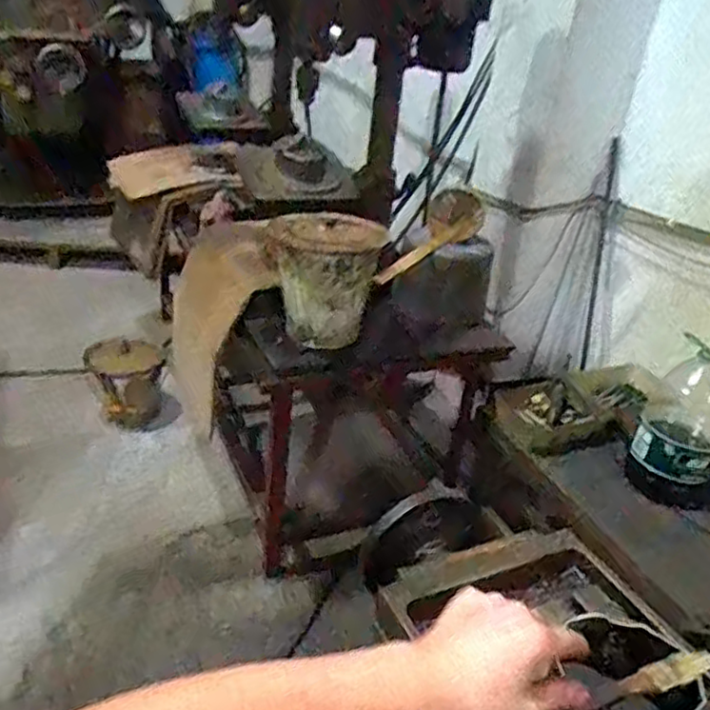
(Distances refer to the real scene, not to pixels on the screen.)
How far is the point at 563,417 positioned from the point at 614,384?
0.960ft

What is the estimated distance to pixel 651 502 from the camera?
150.2cm

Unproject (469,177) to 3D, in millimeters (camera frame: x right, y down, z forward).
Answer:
(434, -671, 2544)

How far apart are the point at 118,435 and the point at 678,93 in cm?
203.8

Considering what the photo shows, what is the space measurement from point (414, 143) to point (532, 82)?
0.501 m

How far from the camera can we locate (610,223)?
2042 millimetres

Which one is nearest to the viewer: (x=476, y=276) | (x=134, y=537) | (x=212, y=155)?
(x=476, y=276)

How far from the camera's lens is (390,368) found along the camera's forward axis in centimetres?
173.4

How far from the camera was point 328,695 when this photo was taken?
0.398 meters

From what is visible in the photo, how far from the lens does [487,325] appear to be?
1691 millimetres

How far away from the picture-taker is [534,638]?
0.437m

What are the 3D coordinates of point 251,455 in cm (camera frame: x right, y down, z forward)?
(-30.1, 29.3, 196.3)

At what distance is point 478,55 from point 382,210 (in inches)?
31.09

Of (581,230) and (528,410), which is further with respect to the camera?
(581,230)

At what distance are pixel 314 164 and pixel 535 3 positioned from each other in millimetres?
823

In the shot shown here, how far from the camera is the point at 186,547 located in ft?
6.083

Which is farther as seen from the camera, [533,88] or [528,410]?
[533,88]

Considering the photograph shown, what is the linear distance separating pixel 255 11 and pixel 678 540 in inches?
84.43

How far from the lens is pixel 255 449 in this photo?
196.1cm

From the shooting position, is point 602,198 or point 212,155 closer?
point 602,198

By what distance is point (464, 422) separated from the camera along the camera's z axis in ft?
6.012

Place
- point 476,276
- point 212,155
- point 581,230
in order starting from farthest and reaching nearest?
point 212,155, point 581,230, point 476,276

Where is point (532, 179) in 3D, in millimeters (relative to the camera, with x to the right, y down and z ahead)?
(554, -548, 2099)
